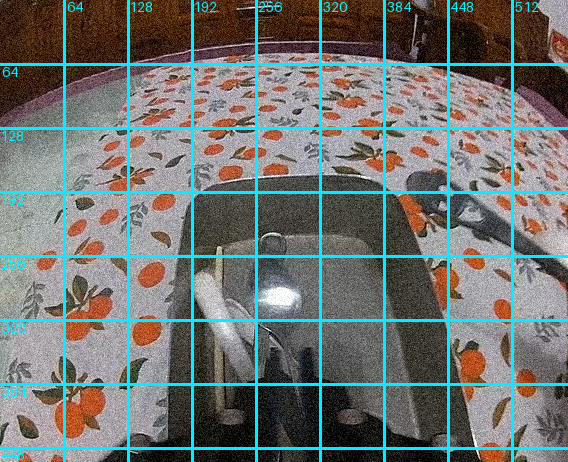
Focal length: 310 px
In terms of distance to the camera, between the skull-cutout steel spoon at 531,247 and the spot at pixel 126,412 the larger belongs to the spot at pixel 126,412.
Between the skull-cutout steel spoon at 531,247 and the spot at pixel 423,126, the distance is 29.3 centimeters.
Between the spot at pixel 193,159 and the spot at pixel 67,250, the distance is 14.7 centimeters.
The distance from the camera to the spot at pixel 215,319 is 15.0 centimeters.
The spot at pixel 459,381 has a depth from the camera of 10.3 centimeters.
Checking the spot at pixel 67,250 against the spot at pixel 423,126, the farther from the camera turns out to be the spot at pixel 423,126.
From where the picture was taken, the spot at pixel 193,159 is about 28.9 centimeters away.
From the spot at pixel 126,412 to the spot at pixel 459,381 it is 17.8 centimeters.
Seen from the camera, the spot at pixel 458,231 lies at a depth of 22.9 centimeters.
